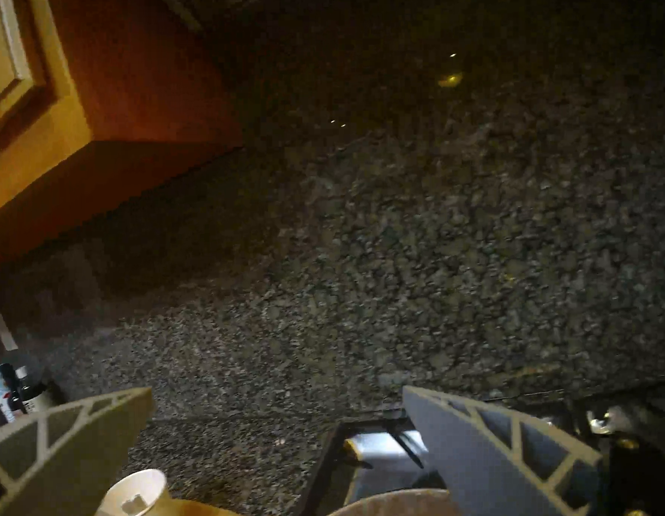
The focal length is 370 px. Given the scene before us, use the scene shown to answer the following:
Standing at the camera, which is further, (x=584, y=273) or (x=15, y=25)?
(x=584, y=273)

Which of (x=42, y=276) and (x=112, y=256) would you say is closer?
(x=112, y=256)

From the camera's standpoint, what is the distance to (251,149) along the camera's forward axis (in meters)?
0.521

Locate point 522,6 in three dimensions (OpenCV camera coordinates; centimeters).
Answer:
(22.4, -29.1, 40.3)

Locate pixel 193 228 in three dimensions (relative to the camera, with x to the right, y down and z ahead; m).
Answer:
(-0.223, -0.051, 0.577)

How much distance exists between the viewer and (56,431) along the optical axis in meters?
0.065

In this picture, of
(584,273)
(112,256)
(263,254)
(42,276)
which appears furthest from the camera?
(42,276)

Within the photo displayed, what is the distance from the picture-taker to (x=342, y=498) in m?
0.416

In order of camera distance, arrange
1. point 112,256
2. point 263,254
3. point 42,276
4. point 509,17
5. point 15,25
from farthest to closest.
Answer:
1. point 42,276
2. point 112,256
3. point 263,254
4. point 509,17
5. point 15,25

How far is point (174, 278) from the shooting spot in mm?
612

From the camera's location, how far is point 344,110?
480 millimetres

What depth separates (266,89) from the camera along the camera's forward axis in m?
0.494

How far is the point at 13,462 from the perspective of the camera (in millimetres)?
54

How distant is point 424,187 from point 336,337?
9.94 inches

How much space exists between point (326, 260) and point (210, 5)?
0.367 meters

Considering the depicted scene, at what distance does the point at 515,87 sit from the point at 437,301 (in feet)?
0.919

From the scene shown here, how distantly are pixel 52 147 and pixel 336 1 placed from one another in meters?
0.373

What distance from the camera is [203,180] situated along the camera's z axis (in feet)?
1.806

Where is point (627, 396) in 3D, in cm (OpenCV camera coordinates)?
(37.0, 16.3, 41.5)

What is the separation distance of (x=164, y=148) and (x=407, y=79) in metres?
0.297

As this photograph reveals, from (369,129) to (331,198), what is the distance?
0.100 meters

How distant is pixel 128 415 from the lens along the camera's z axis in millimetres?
81

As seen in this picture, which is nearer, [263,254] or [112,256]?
[263,254]
